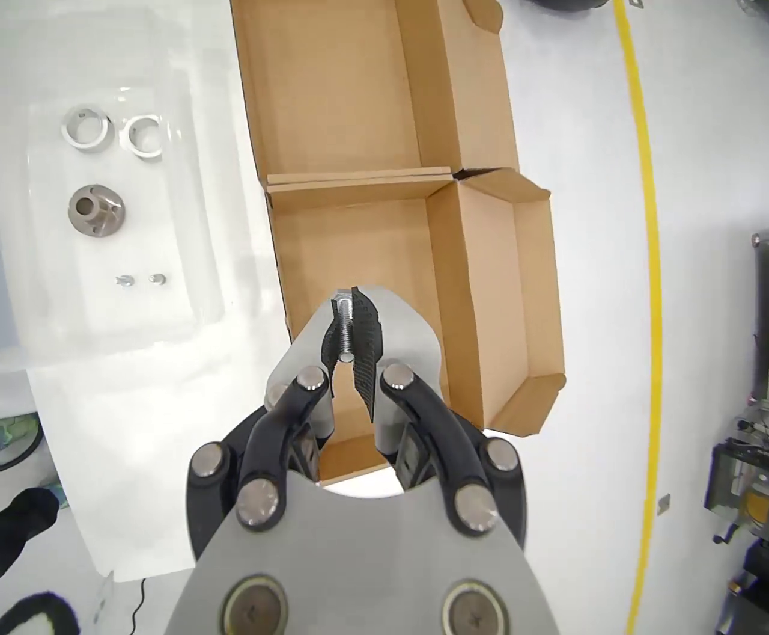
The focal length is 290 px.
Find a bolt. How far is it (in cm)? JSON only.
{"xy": [343, 296], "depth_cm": 12.6}
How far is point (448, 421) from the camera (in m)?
0.07
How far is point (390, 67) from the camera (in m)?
0.38
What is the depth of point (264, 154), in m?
0.33
